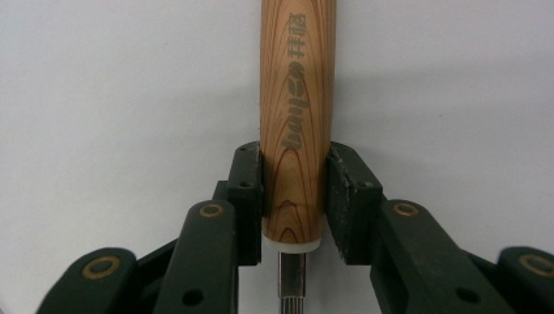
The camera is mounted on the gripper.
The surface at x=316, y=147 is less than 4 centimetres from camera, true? Nope.
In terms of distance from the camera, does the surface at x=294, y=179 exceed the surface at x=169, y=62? Nope.
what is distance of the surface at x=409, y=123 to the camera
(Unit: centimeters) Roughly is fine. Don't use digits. Twelve centimetres.
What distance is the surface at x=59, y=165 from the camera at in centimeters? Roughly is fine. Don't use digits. Fourteen centimetres.
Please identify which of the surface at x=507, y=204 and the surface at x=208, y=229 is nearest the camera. The surface at x=208, y=229.
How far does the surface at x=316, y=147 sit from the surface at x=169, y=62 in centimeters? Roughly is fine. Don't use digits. Eight centimetres.
